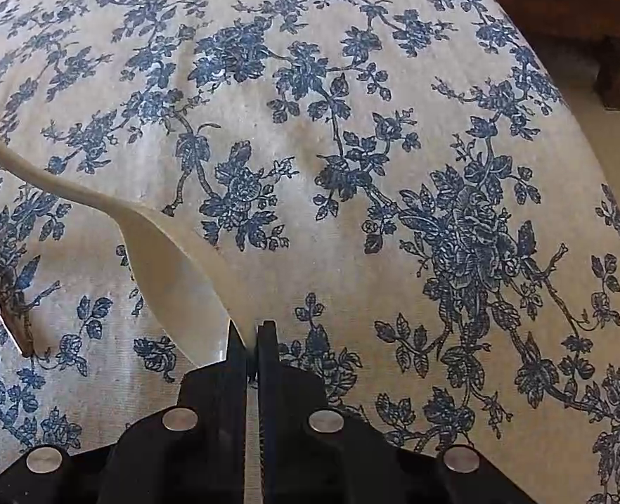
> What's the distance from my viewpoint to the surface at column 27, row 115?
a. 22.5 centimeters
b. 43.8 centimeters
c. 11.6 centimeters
a. 22.5 centimeters
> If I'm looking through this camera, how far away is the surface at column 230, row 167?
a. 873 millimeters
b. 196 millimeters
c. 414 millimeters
b. 196 millimeters
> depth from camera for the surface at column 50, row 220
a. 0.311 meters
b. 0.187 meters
b. 0.187 meters
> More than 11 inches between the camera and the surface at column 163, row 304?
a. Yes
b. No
b. No
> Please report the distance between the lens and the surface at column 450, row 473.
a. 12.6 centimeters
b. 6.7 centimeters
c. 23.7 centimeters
b. 6.7 centimeters
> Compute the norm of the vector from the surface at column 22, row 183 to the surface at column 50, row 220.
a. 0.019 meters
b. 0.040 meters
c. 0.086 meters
b. 0.040 meters
